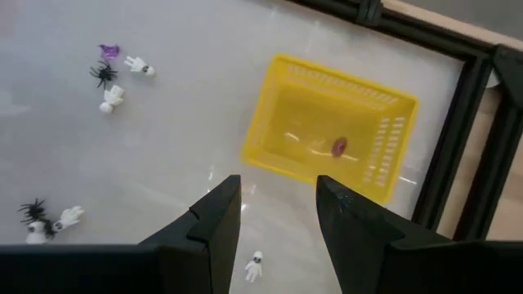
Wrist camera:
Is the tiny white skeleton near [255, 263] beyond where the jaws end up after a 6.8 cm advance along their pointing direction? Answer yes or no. yes
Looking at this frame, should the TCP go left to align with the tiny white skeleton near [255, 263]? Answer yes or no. yes
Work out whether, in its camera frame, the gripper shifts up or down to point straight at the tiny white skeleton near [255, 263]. down
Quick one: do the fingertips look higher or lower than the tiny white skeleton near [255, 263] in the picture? higher
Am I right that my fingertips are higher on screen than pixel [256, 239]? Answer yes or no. yes
